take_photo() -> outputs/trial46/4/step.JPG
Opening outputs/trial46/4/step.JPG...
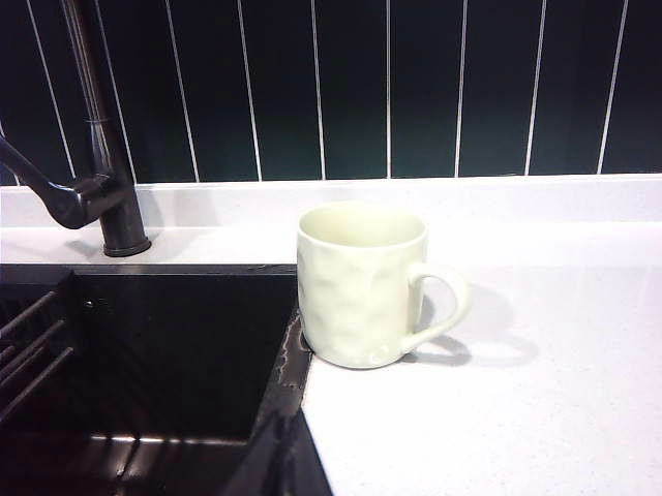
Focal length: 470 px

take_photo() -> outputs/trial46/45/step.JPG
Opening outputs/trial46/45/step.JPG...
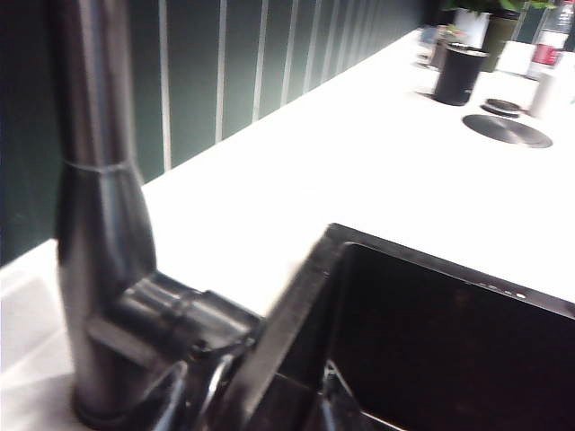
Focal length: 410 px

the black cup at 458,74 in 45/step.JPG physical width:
73 millimetres
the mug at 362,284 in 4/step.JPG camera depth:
287 millimetres
